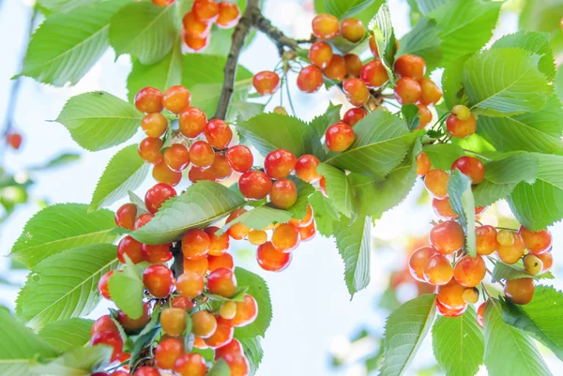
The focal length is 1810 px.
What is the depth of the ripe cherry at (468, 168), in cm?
118.7
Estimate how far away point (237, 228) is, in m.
1.17
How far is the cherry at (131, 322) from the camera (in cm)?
110.7
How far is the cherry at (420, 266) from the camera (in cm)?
119.3
